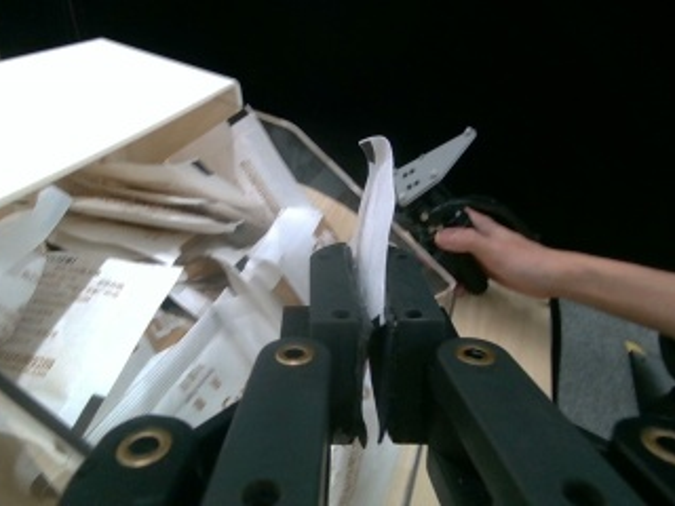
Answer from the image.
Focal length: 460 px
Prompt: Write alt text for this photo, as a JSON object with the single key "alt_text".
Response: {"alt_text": "A black robot gripper holds a thin white item near a pile of paper packets, while a person's hand grips a black and grey device in the background."}

Prompt: Estimate depth: the spot at (26, 127). Give it in millimetres.
Response: 118mm

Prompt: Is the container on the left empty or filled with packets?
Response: Filled with packets

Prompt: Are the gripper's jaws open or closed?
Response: Closed on a white item

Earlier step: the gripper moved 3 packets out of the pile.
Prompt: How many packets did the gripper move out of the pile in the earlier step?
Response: The gripper moved 3 packets out of the pile.

Prompt: How much farther than the spot at pixel (167, 479) is the spot at pixel (26, 289) from the camera (millimetres)?
Response: 62mm

